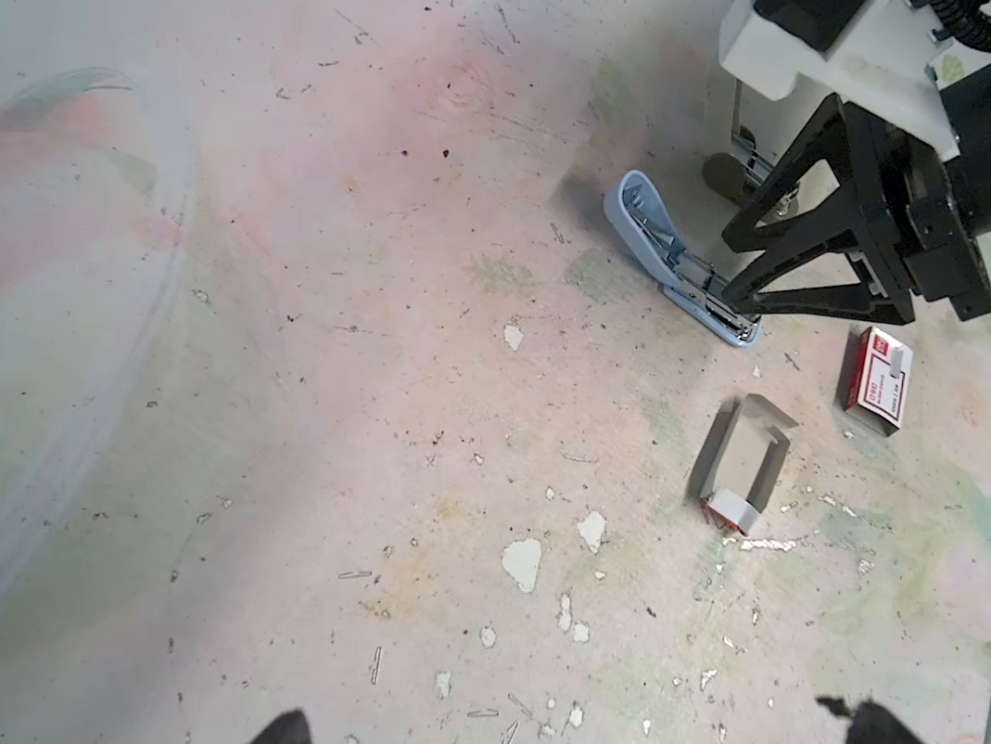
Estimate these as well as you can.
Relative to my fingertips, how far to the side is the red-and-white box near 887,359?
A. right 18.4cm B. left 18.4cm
A

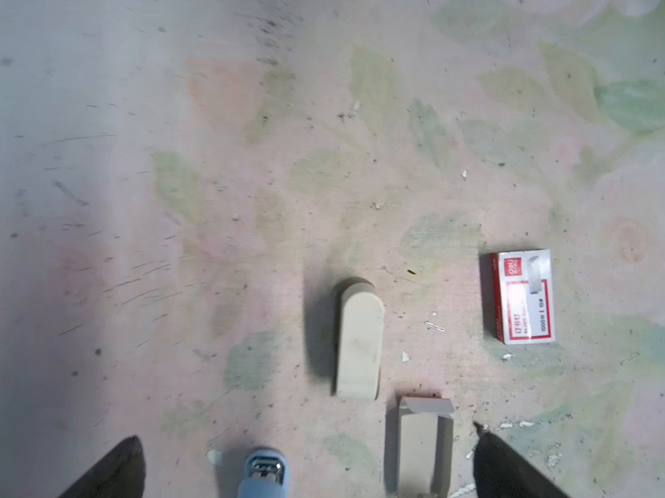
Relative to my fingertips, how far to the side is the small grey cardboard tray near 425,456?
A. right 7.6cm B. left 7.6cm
A

